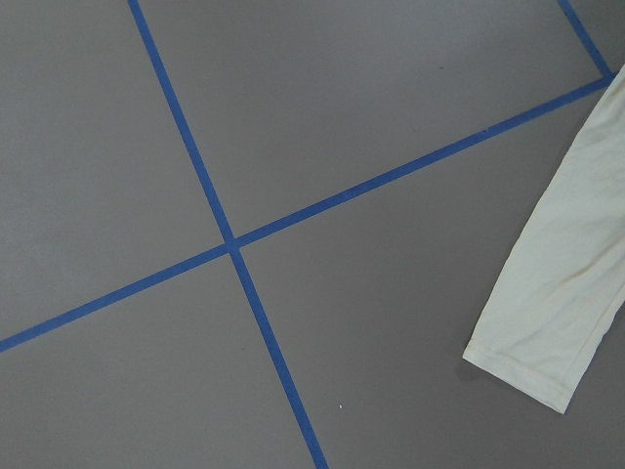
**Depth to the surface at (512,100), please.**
438 millimetres

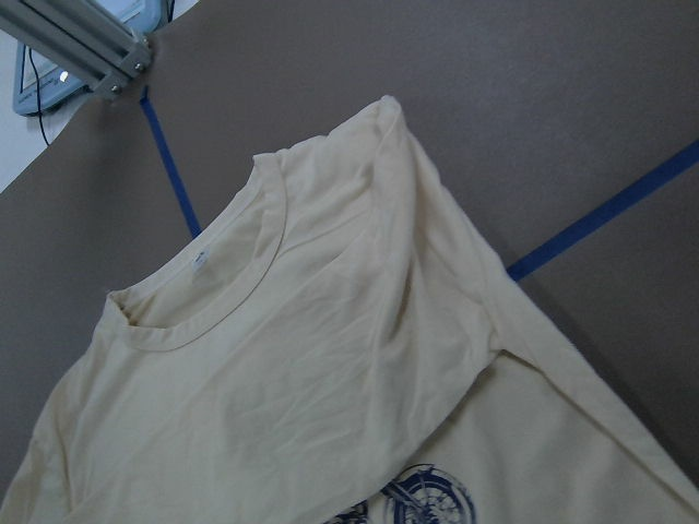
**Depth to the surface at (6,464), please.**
448 millimetres

